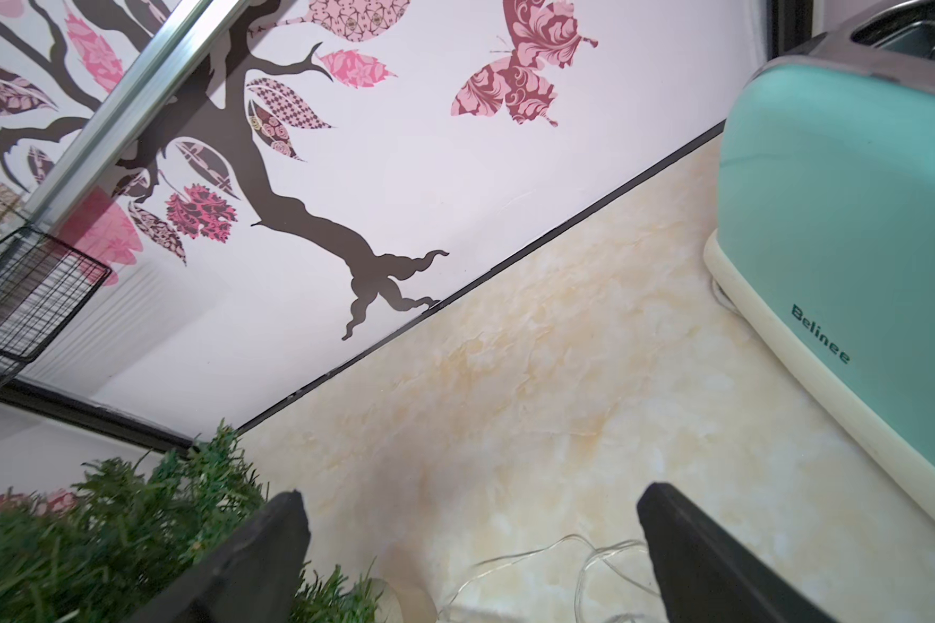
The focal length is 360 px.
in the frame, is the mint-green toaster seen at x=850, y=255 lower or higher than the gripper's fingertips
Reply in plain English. In the frame, the mint-green toaster seen at x=850, y=255 appears higher than the gripper's fingertips.
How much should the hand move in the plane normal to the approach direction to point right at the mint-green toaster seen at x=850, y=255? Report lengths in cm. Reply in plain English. Go 19.8 cm to the right and 2.6 cm up.
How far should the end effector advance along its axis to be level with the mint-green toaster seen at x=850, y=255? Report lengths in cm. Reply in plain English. 12.0 cm more.
